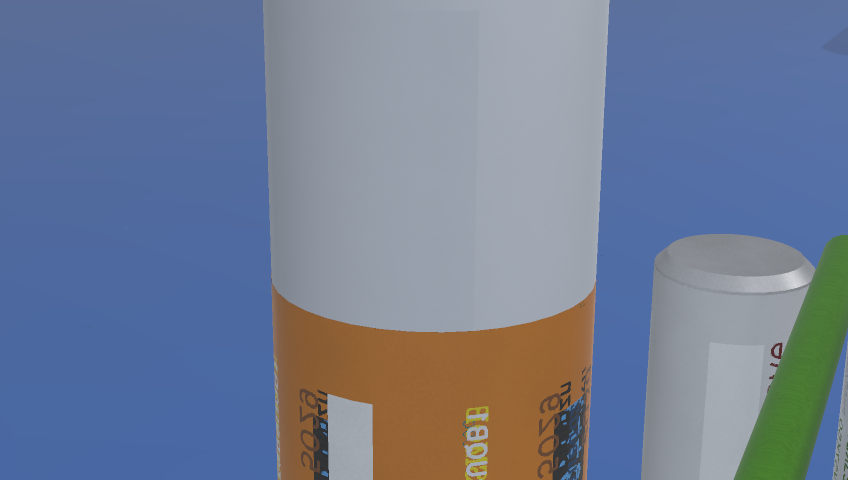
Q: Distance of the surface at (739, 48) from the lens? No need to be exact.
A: ~1.62 metres
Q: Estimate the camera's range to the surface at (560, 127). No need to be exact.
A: ~0.32 metres
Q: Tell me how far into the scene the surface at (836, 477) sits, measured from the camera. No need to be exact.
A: ~0.51 metres
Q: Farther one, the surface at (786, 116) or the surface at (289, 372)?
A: the surface at (786, 116)
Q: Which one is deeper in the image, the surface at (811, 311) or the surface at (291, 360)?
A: the surface at (291, 360)
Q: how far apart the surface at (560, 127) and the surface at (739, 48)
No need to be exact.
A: ~1.37 metres
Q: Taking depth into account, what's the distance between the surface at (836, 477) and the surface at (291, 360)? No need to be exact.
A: ~0.26 metres
